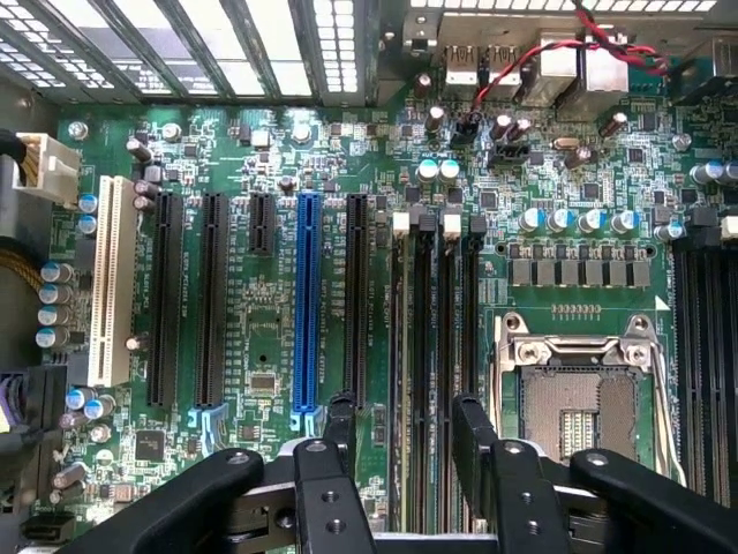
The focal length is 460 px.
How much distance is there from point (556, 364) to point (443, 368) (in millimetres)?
48

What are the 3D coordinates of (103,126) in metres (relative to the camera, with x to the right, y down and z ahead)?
(-0.119, -0.070, 0.201)

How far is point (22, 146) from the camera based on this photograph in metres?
0.159

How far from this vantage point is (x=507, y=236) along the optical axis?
199mm

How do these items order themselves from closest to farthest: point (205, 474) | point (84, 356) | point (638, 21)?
point (205, 474) < point (638, 21) < point (84, 356)

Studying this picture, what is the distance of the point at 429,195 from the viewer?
20.0 cm

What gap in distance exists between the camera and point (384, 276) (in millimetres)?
197

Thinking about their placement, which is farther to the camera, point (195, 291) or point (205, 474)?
point (195, 291)

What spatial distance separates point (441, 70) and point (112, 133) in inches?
5.88

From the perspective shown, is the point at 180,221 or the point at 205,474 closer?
the point at 205,474

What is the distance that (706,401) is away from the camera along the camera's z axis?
0.193m

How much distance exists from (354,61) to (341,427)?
12.9 centimetres

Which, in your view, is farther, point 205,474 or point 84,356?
point 84,356

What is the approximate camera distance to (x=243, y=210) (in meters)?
0.200

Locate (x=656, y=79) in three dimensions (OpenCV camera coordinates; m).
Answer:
(0.129, -0.091, 0.201)

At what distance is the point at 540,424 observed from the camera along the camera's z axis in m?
0.191

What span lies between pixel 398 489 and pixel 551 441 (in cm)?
6.8

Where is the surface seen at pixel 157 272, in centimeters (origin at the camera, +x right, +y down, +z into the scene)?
(-8.8, -0.4, 18.9)

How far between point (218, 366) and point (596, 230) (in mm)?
174

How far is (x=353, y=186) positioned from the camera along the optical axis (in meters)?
0.201

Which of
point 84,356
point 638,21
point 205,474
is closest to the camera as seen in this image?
point 205,474

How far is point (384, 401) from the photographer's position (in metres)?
0.193

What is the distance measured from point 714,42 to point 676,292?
102 mm
